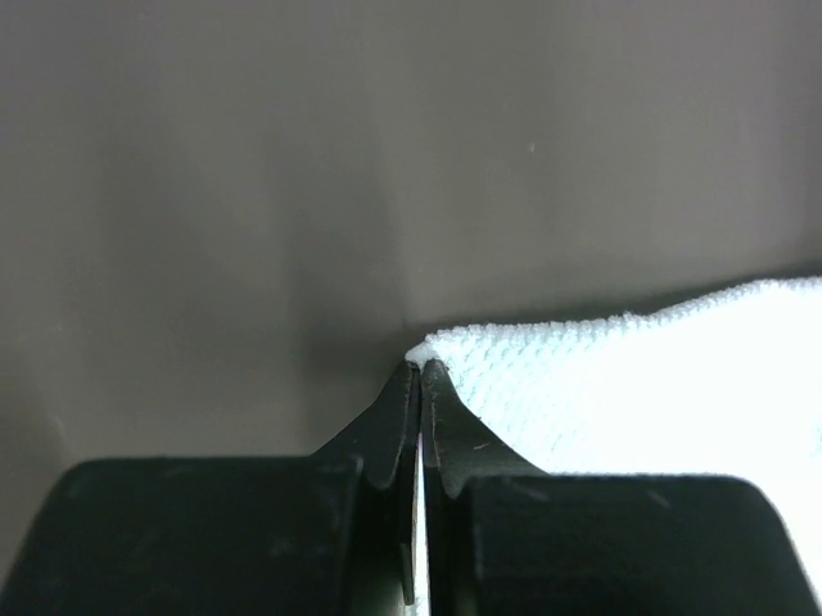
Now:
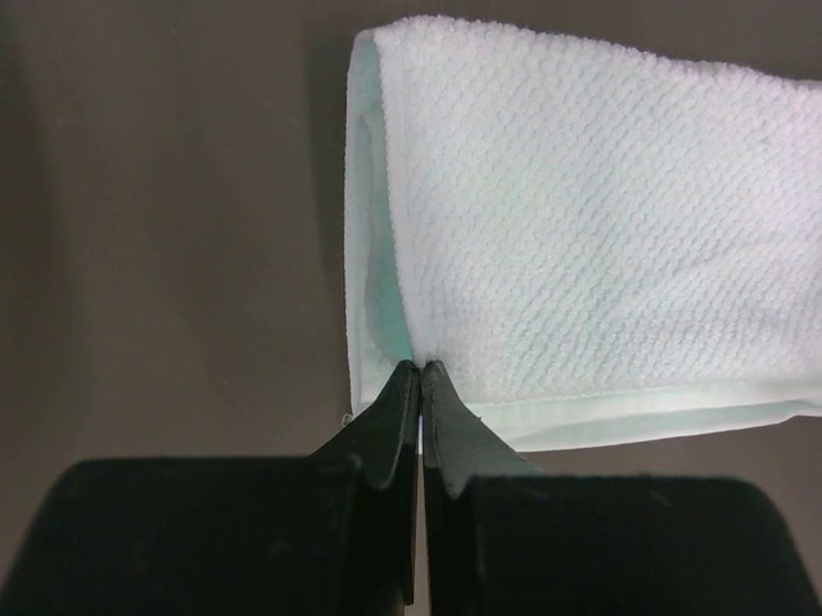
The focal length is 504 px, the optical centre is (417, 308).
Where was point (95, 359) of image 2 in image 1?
out of view
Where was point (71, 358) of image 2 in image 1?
out of view
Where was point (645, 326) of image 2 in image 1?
out of view
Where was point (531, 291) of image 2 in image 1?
out of view
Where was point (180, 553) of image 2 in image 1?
on the gripper
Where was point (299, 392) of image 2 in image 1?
out of view
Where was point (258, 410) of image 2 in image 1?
out of view
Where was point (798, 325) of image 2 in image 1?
out of view
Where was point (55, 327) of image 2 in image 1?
out of view
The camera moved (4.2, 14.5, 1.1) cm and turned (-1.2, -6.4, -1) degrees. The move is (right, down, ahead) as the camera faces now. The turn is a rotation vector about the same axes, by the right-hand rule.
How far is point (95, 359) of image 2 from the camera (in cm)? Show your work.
Match in image 1: out of view, so can't triangulate
Depth by eye ≈ 15.6 cm
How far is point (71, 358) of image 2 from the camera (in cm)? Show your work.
Match in image 1: out of view, so can't triangulate
Depth by eye ≈ 15.4 cm
